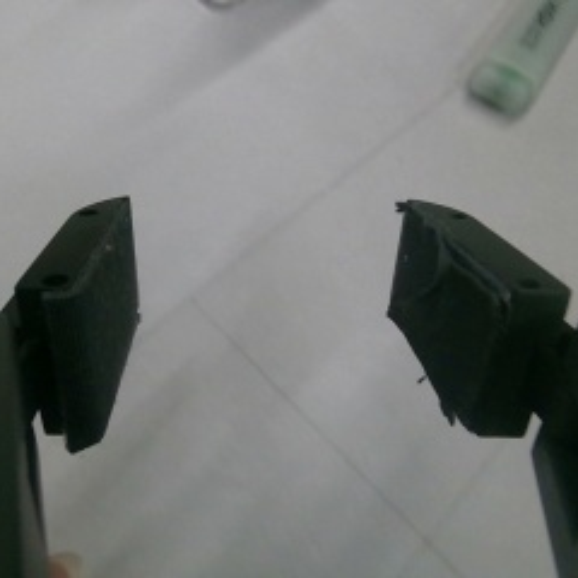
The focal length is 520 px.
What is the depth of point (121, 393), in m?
0.147
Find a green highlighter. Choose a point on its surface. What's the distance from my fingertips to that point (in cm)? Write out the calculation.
Where the fingertips would meet: pixel (254, 266), depth ≈ 10.8 cm
Green highlighter: pixel (514, 71), depth ≈ 19.4 cm
Ahead = object depth - fingertip depth = 19.4 - 10.8 = 8.6 cm
Right of the fingertips ≈ 10.1 cm
Down from the fingertips ≈ -7.7 cm
Distance = √(ahead² + right² + down²) = √(8.6² + 10.1² + (-7.7)²) = 15.3 cm
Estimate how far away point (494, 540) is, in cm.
13.8
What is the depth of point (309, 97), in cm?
20.0
